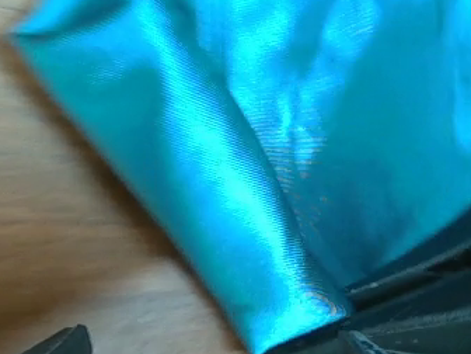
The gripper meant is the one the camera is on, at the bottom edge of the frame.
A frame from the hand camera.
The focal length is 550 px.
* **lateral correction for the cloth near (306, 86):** right
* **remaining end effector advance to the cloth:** 9 cm
